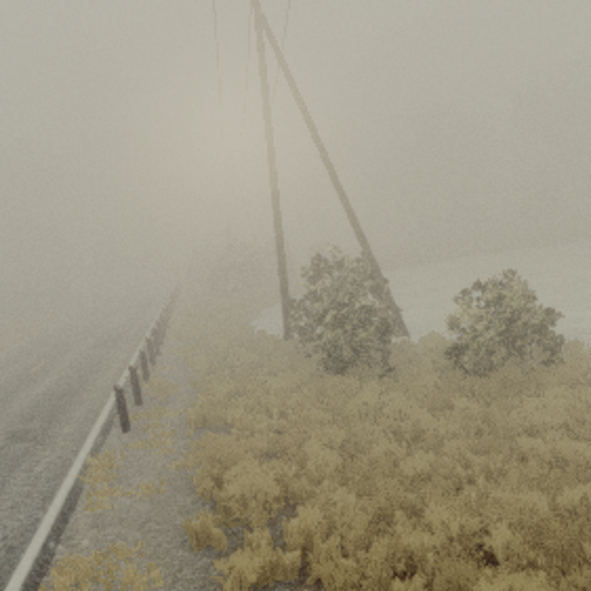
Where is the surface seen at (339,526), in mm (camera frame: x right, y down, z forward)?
(483, 2758, 8119)

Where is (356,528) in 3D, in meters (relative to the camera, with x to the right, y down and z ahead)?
(0.67, 2.75, 8.04)

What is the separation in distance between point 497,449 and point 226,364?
403 inches

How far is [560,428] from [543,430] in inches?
15.0

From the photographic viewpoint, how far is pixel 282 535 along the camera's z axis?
8551 mm

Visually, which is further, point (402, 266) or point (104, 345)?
point (402, 266)

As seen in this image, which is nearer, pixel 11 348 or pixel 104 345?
pixel 104 345

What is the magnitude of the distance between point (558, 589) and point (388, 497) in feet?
8.37

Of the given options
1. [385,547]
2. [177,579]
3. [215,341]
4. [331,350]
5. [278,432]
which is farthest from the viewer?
[215,341]

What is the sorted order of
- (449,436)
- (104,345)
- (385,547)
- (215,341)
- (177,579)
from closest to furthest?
1. (385,547)
2. (177,579)
3. (449,436)
4. (215,341)
5. (104,345)

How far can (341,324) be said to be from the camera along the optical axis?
15.7 metres

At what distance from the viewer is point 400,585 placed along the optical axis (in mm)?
6682

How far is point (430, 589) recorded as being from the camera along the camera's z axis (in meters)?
7.26

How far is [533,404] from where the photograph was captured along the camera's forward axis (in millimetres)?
11526

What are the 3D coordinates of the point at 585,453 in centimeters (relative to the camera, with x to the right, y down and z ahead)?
(367, 204, 915)

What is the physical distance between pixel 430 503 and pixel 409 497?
3.59 feet

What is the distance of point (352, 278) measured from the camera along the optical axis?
18462 mm

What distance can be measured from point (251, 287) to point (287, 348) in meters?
24.4
